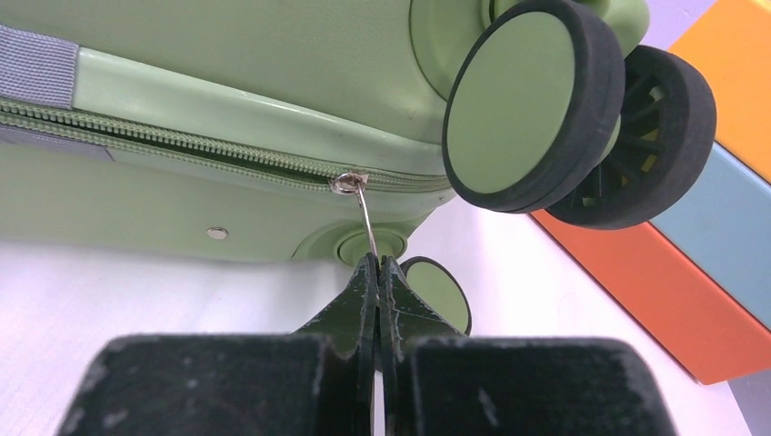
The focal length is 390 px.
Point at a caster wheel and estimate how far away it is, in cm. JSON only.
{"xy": [536, 94], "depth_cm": 11.1}
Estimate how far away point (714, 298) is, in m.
0.311
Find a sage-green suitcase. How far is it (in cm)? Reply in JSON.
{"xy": [191, 108], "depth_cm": 12.6}
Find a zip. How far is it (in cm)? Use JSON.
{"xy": [304, 173], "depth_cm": 15.5}
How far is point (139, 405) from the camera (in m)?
0.030
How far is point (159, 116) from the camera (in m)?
0.126
